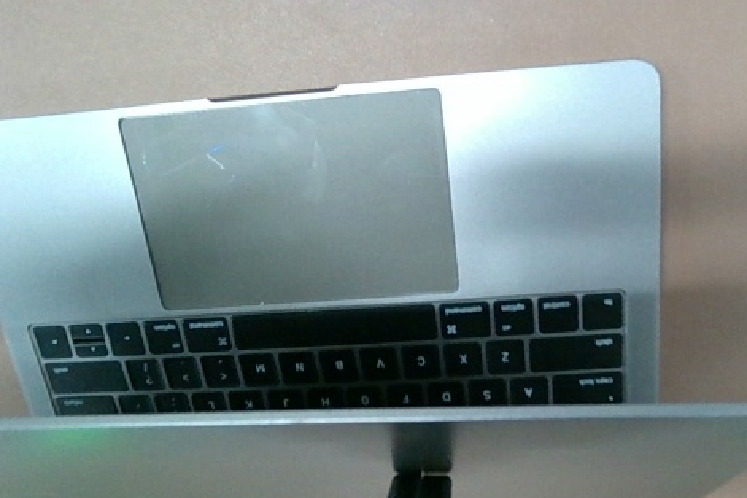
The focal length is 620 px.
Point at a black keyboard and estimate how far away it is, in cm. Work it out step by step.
Pixel: (550, 349)
Edges: (46, 380), (624, 346)
Apparent size = √((624 - 46)² + (380 - 346)²) = 579 px
True size ≈ 27.3 cm
Depth = focal length × true size / apparent size = 620 × 27.3 / 579 = 29.2 cm
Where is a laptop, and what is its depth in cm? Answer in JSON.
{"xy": [426, 242], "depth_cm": 26.0}
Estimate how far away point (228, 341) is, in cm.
28.0
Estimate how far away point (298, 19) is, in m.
0.243
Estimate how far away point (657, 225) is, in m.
0.252
